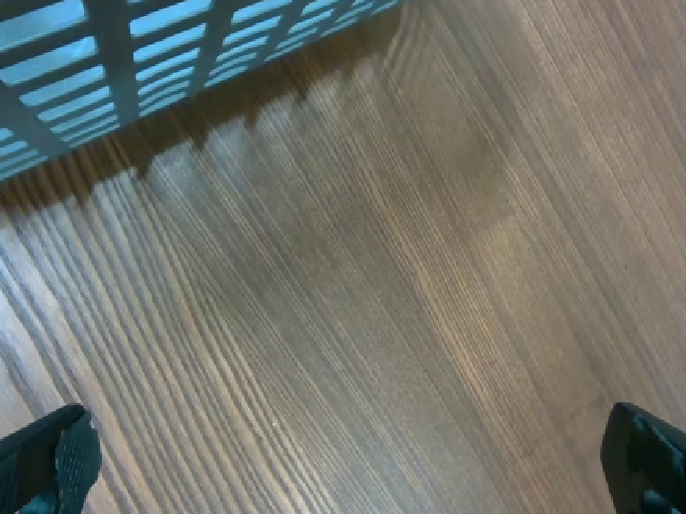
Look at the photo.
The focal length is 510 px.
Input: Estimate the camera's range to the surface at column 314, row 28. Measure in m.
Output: 0.26 metres
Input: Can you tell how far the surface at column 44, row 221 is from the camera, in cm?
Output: 29 centimetres
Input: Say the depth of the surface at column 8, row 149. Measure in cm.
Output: 21 centimetres
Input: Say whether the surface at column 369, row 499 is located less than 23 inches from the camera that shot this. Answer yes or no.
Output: yes
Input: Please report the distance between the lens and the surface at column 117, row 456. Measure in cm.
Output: 29 centimetres
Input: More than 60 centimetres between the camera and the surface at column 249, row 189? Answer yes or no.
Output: no
